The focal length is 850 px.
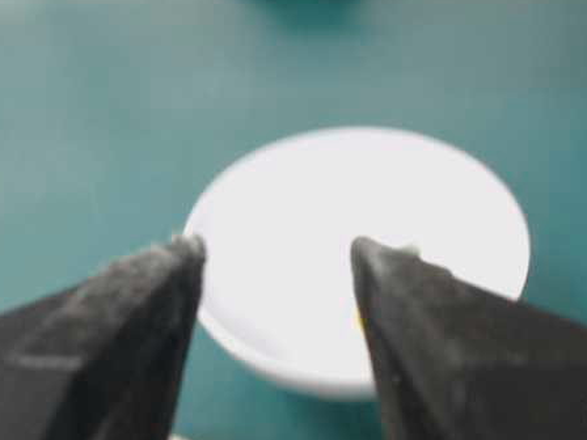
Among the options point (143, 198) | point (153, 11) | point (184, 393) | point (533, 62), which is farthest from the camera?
point (153, 11)

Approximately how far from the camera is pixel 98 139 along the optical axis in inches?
21.66

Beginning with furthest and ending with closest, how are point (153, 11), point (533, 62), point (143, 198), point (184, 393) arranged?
1. point (153, 11)
2. point (533, 62)
3. point (143, 198)
4. point (184, 393)

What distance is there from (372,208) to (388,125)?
11.0 centimetres

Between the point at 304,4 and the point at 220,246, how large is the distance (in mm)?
310

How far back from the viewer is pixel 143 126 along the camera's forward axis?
1.825 feet

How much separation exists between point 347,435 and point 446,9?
369mm

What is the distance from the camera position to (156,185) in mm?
513

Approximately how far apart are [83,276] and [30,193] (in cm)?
8.4

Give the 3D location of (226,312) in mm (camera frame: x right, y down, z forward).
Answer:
(-30, 42, 384)

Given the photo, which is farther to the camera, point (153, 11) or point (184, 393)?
point (153, 11)

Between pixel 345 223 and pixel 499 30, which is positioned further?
pixel 499 30

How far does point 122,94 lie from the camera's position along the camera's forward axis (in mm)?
584

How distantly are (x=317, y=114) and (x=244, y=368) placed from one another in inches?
8.00

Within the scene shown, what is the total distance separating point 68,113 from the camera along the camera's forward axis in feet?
1.879

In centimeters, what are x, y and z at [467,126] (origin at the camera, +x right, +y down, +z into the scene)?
(10.9, -5.9, 53.3)

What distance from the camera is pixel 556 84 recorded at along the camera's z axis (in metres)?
0.558

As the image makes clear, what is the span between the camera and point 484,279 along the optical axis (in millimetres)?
392

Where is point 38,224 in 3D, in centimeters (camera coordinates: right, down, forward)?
(-14.8, 0.3, 49.5)

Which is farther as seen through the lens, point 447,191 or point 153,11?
point 153,11

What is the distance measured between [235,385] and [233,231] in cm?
7.4

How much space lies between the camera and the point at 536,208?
0.476 m

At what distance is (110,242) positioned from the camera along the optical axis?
0.480 meters
